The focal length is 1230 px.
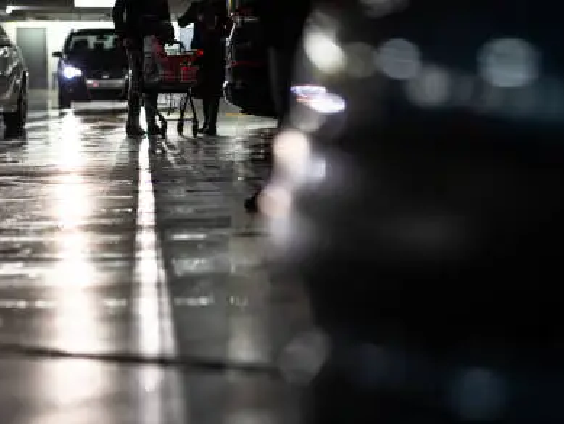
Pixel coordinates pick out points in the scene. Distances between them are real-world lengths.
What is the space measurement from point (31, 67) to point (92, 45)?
15.0 meters

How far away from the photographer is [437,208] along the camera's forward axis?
4830 mm

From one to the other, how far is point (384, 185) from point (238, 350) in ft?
3.05

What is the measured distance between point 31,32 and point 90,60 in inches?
580

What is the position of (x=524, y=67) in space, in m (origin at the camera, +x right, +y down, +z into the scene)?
(0.89, -0.53, 4.53)

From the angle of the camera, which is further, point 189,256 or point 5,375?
point 189,256

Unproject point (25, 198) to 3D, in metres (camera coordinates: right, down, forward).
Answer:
(-2.14, -0.11, 10.39)

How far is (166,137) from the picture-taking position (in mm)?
17301

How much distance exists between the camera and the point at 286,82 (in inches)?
338

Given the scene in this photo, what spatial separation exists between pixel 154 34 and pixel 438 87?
11533mm

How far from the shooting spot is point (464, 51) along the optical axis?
4.75 meters

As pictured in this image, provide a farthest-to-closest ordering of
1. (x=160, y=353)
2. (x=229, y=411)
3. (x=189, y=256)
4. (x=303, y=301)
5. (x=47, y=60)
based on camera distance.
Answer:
1. (x=47, y=60)
2. (x=189, y=256)
3. (x=303, y=301)
4. (x=160, y=353)
5. (x=229, y=411)

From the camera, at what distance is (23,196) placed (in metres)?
10.5

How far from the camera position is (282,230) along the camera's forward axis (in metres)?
7.36

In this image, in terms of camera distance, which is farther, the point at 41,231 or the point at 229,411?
the point at 41,231

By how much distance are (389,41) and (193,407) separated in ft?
5.75

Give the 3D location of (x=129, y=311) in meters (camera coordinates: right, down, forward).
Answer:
(-0.73, 0.48, 5.97)

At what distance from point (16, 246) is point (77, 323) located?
2.36 meters

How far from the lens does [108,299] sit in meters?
6.26

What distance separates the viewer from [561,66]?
14.6 feet

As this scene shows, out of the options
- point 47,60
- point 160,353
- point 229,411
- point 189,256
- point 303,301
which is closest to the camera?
point 229,411

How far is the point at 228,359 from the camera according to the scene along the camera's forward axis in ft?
16.6

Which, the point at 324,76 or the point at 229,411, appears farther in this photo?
the point at 324,76
